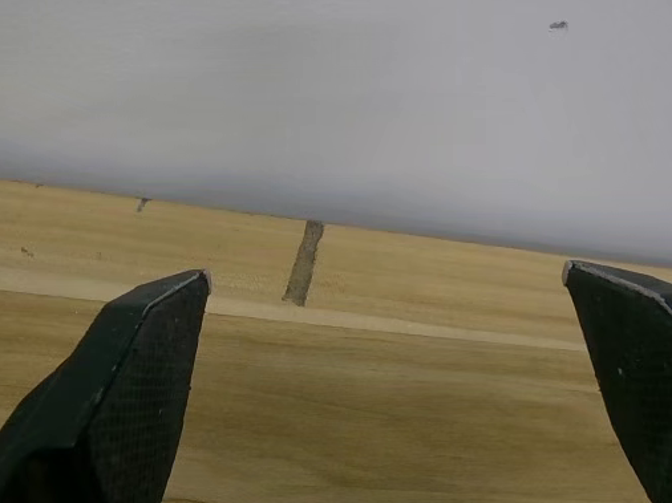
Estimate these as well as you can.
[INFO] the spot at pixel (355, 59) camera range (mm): 216
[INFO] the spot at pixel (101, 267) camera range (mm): 210
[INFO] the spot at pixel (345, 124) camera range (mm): 240
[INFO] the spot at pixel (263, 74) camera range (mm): 220
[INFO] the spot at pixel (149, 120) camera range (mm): 235
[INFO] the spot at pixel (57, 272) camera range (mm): 204
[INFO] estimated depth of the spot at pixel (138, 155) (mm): 250
